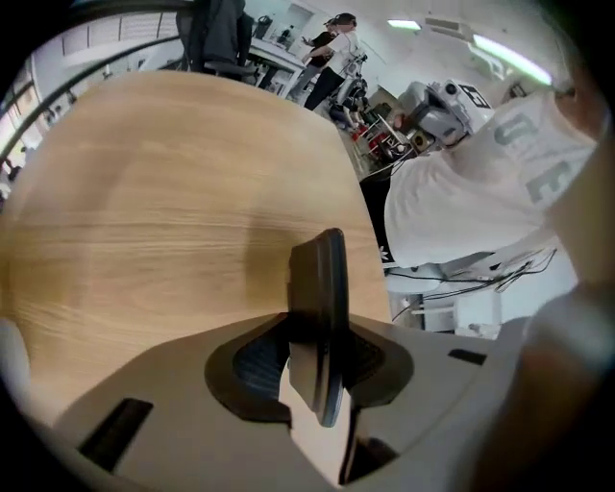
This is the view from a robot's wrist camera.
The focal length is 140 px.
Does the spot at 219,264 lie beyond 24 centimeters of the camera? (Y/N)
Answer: N
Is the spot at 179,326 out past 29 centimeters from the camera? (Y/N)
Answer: N
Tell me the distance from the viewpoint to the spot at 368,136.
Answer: Around 301.3 centimeters
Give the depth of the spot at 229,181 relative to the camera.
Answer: Around 19.6 centimeters
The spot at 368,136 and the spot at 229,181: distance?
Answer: Around 421.7 centimeters
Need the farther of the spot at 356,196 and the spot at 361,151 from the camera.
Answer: The spot at 361,151
